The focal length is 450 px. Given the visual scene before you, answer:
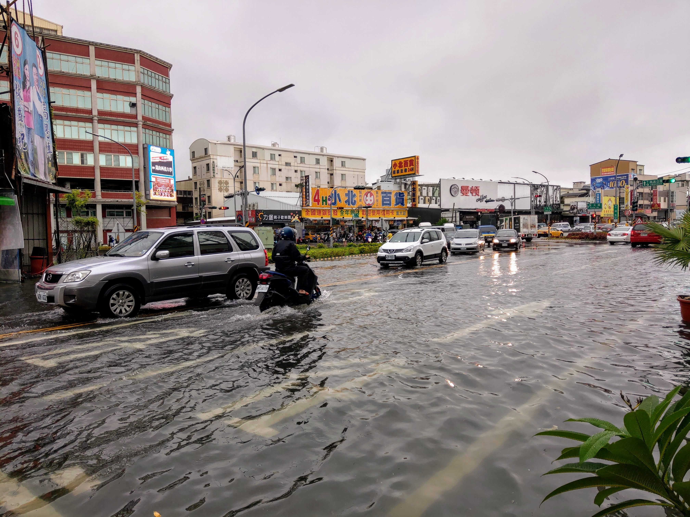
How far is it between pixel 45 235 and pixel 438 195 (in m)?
53.5

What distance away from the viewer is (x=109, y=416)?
4.15 metres

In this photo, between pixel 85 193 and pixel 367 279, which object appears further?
pixel 85 193

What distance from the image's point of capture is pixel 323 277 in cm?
1578

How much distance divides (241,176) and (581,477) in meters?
79.2

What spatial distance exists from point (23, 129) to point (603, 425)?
1853 cm

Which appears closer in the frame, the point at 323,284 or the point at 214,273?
the point at 214,273

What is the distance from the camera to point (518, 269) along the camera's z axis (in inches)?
690

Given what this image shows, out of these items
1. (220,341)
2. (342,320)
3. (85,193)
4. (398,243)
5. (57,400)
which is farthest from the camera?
(85,193)

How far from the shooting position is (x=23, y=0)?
16.5m

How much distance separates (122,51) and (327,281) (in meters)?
49.2

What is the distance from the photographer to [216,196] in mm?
72688

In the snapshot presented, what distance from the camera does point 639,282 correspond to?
1323 cm

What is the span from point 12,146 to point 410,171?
4740 cm

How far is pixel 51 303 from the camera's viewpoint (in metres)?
8.23

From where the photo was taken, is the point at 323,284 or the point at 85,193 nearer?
the point at 323,284

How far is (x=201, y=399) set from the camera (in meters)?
4.52

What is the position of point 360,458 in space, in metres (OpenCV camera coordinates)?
(0.12, 1.50, 3.39)

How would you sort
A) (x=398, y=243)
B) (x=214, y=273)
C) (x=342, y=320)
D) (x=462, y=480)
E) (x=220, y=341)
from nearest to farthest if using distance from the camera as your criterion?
(x=462, y=480)
(x=220, y=341)
(x=342, y=320)
(x=214, y=273)
(x=398, y=243)

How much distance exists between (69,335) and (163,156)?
164 ft

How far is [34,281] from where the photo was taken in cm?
1596

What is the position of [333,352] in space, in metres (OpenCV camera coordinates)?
(-0.16, 1.28, 6.19)

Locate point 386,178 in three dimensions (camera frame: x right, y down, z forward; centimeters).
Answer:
(640, -1229, 6906)
